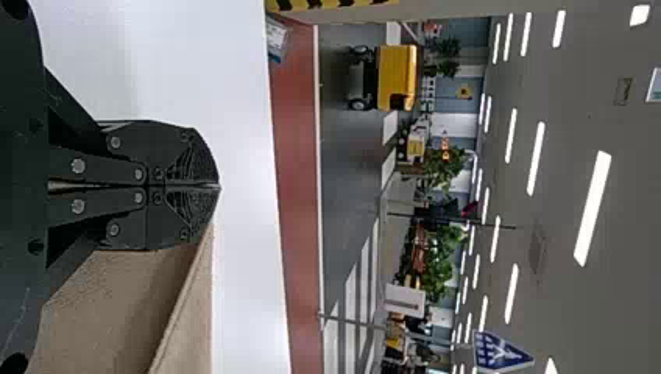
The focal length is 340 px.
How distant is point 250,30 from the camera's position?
0.48 meters

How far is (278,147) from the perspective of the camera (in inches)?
94.20

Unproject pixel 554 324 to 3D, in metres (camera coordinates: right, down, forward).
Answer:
(2.899, 1.810, 4.337)

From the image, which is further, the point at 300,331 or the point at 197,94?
the point at 300,331

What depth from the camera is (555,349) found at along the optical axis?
419.5 centimetres

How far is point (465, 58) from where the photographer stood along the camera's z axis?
13388mm

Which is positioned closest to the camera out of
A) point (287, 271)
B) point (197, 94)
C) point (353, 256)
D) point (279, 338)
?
point (197, 94)

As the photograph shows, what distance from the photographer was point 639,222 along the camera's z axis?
2739 mm

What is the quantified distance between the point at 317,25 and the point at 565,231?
391.9 cm

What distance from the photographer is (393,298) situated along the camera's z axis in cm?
761.5

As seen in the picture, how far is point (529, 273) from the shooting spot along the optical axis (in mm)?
5573

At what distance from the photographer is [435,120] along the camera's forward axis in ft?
48.65

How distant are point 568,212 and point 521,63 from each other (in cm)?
469.2

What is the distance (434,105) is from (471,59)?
228.1 centimetres

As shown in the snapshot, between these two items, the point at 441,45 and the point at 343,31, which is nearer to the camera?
the point at 343,31

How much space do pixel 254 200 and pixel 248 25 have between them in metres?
0.26

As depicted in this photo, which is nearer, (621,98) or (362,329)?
(621,98)

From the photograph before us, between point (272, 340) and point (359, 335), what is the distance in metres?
5.61

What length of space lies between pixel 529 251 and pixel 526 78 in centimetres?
363.9

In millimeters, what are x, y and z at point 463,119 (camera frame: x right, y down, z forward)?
(5712, -2855, 14463)

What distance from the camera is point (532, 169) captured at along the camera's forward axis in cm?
581.8

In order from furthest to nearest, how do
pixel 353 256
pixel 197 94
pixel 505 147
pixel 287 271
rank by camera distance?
pixel 505 147 → pixel 353 256 → pixel 287 271 → pixel 197 94

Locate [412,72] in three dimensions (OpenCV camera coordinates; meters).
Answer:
(0.914, -1.270, 3.778)
